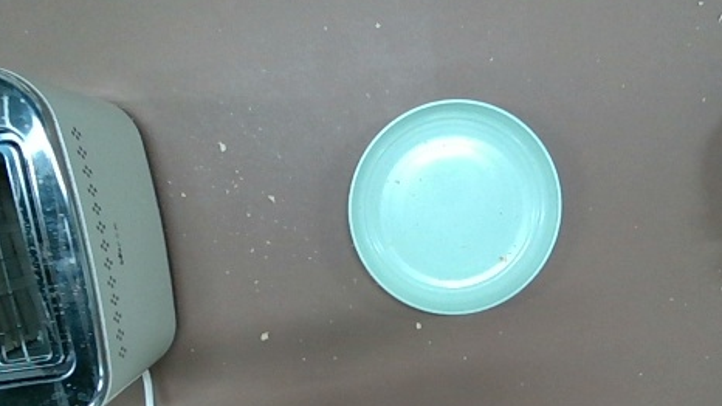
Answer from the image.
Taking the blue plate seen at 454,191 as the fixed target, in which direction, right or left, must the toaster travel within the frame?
right
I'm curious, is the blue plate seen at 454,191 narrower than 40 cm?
yes
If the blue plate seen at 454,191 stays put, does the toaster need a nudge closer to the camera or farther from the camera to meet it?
farther
